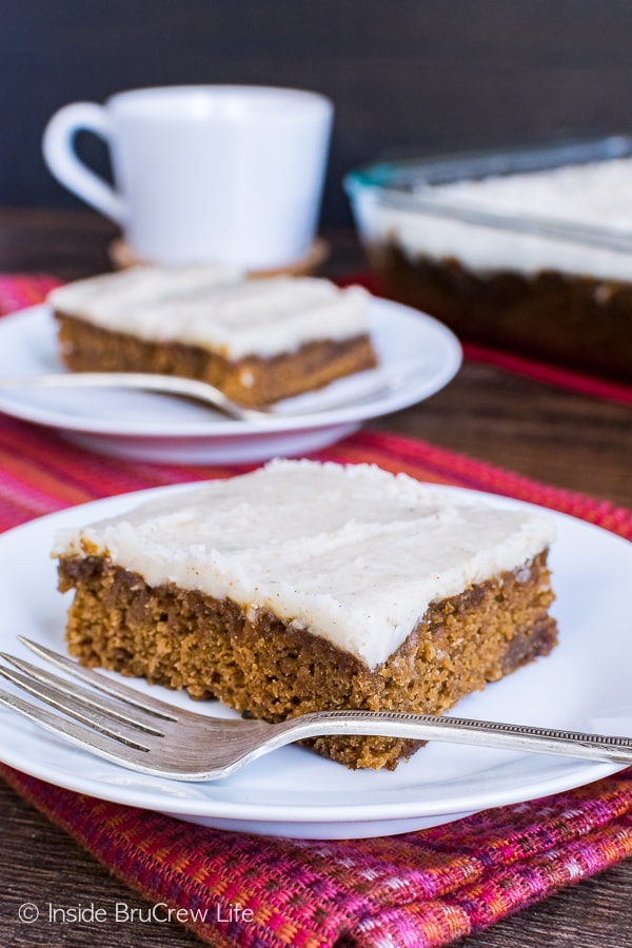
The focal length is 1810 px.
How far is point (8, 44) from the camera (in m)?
0.90
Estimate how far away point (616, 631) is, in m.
0.42
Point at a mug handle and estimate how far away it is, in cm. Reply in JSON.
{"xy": [72, 161], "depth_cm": 67.1}
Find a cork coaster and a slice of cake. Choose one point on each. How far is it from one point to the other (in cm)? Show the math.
Cork coaster: pixel (293, 269), depth ≈ 67.4 cm
Slice of cake: pixel (312, 595), depth ≈ 39.0 cm
Offset across the image ≈ 10.3 cm
Depth offset = 67.4 − 39.0 = 28.4 cm
Straight-line distance = √(offset across the image² + depth offset²) = √(10.3² + 28.4²) = 30.2 cm
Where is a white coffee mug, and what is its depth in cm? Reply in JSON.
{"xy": [202, 170], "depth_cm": 63.8}
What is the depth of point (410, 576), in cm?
39.7
